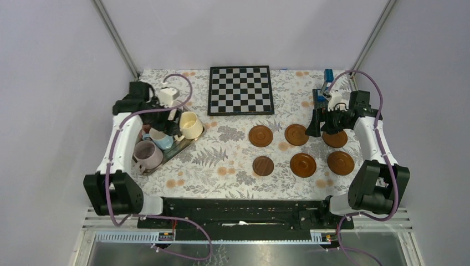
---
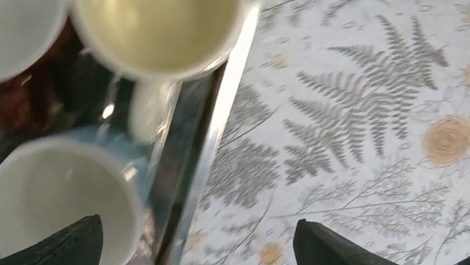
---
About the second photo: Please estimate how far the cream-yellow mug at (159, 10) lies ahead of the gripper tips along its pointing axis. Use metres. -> 0.185
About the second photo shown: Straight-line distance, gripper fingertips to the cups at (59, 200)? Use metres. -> 0.096
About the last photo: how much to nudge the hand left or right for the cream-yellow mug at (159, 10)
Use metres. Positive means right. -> -0.030
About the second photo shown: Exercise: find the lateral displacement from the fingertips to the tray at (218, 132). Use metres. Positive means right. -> 0.012
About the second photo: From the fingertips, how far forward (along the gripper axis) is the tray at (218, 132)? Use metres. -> 0.144
